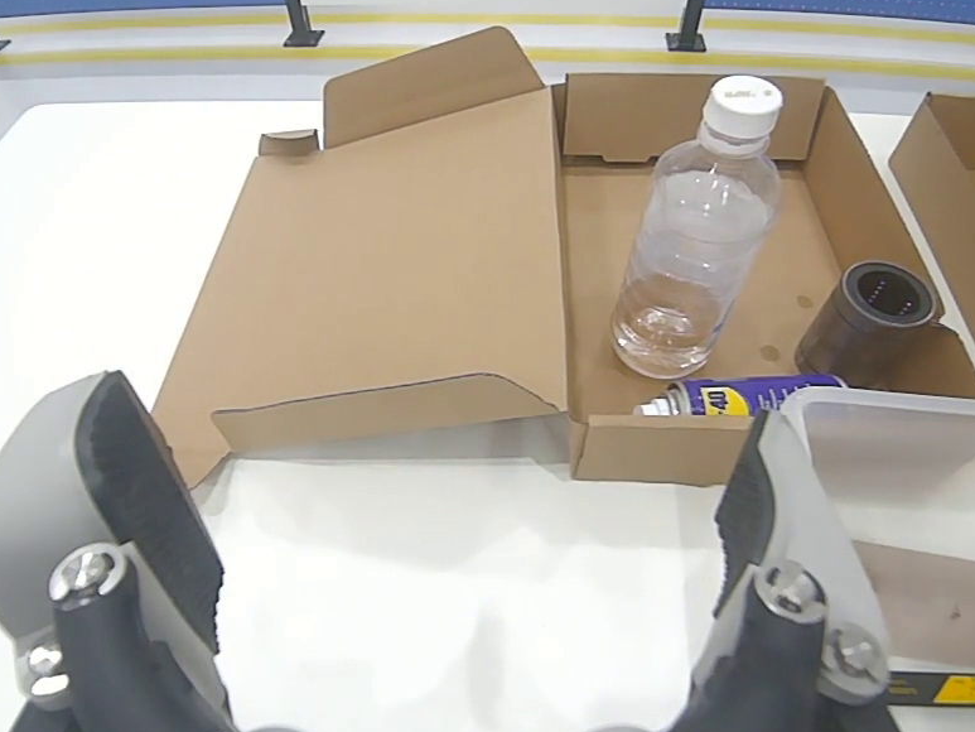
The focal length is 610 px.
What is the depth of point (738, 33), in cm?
215.7
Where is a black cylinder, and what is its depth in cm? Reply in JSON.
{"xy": [881, 306], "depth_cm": 35.1}
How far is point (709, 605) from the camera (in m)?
0.313
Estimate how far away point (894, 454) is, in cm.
29.2
